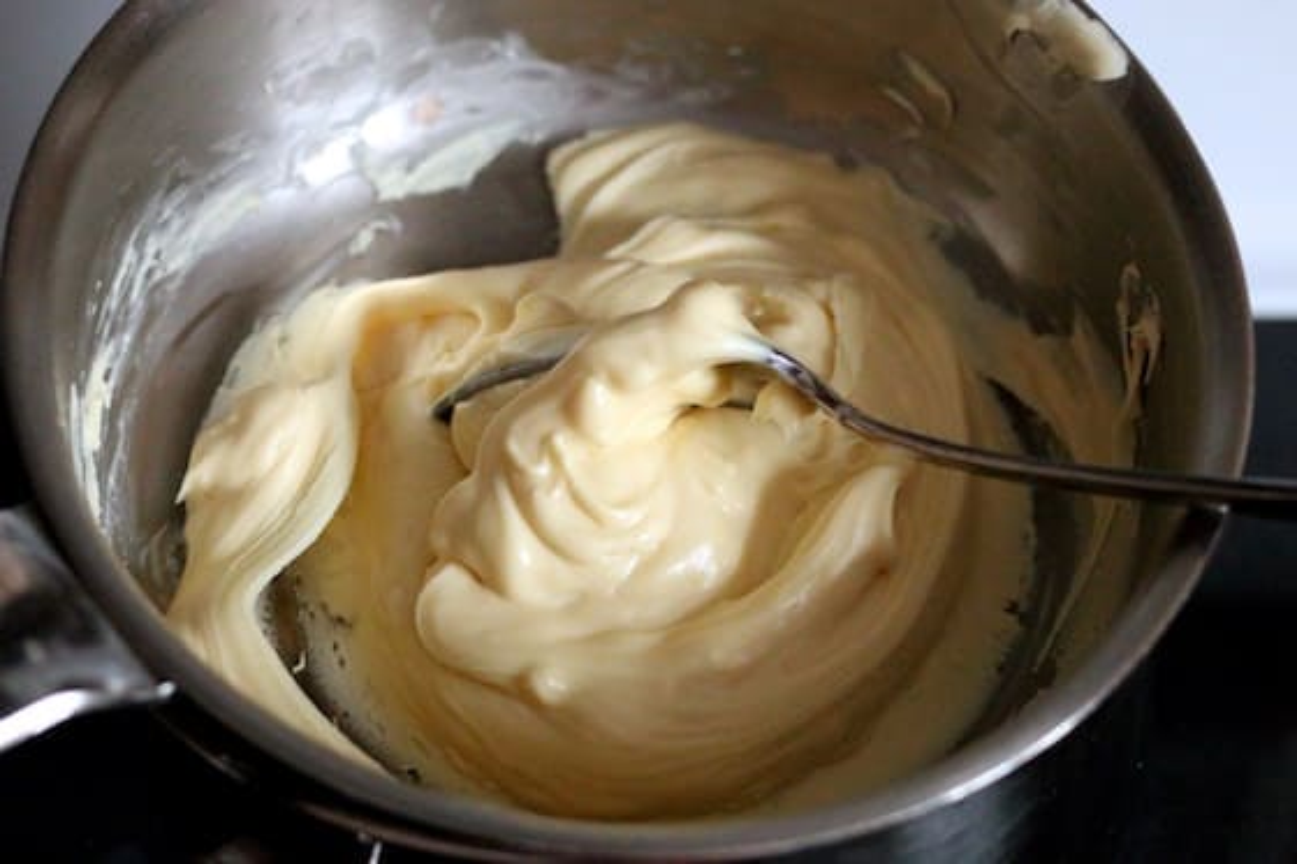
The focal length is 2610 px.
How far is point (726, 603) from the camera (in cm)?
36.4
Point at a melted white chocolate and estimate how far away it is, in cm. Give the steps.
Location: (642, 494)
Edges: (184, 577), (1115, 411)
Size in pixels = sqrt((1115 - 184)^2 + (577 - 411)^2) = 946 px
Actual size: about 13.5 cm
Depth = focal length * actual size / size in pixels = 2610 * 13.5 / 946 = 37.2 cm
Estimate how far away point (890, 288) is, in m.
0.404
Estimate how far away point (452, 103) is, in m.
0.424
